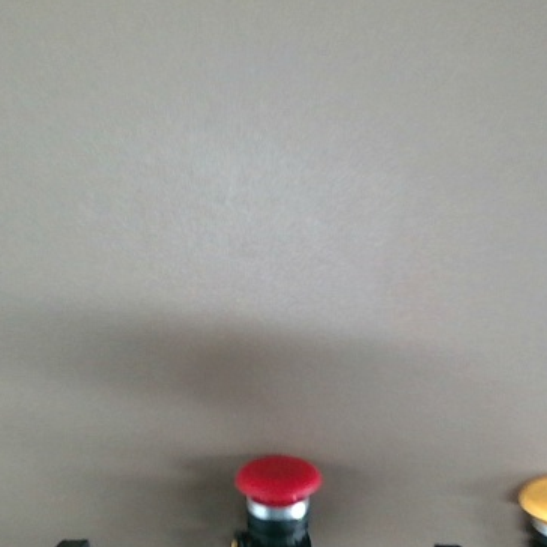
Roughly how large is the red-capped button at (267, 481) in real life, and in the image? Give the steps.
Physical size ≈ 3.8 cm
Edge pixels: (236, 481), (320, 481)
Size in pixels = 320 − 236 = 84 px
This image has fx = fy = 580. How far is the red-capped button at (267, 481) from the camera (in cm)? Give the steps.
Distance from the camera = focal length × physical size ÷ size in pixels = 580 × 3.8 ÷ 84 = 26.2 cm
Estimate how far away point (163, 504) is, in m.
0.28
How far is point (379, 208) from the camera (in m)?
0.27
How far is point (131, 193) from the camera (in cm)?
26.4
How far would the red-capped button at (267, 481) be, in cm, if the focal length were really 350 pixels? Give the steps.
Distance from the camera = focal length × physical size ÷ size in pixels = 350 × 3.8 ÷ 84 = 15.8 cm
